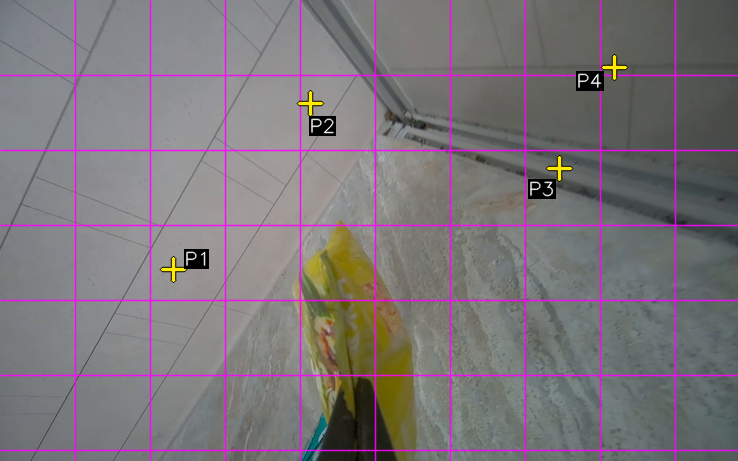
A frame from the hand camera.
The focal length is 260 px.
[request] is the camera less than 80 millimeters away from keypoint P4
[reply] No
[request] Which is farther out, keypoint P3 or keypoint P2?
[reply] keypoint P2
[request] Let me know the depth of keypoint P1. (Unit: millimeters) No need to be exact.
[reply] 421
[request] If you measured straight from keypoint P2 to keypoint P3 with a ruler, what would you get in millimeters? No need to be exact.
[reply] 342
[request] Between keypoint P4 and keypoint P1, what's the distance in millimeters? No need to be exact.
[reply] 556
